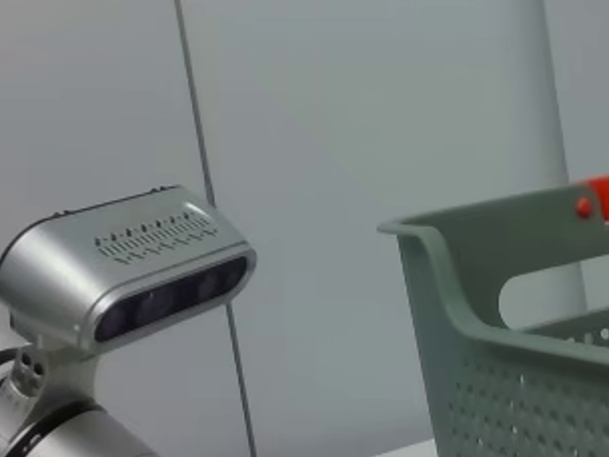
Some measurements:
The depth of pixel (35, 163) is 82.6 cm.
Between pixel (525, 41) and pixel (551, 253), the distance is 39.0 cm.
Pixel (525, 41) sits 92.2 cm from the camera.
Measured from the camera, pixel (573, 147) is 89.4 cm away.
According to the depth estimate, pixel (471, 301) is 54.7 cm from the camera.
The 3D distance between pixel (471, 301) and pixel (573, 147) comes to 38.1 cm.
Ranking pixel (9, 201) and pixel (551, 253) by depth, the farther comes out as pixel (9, 201).
